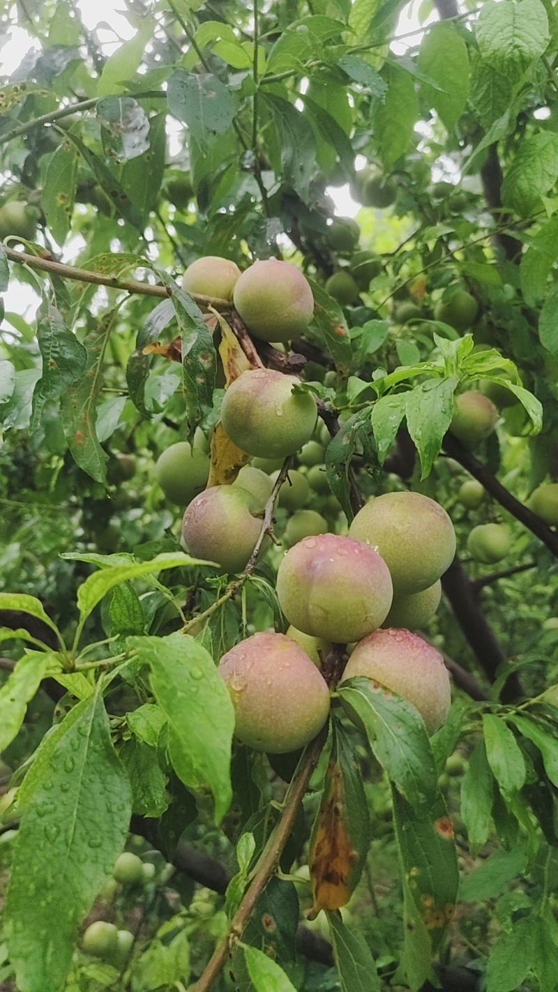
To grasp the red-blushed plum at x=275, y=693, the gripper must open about 4.6cm.
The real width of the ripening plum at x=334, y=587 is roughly 4.3cm.
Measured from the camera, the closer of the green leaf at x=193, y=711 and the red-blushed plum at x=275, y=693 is the green leaf.
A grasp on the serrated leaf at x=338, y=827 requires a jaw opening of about 2.3cm.
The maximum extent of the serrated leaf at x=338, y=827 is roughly 7.4cm.
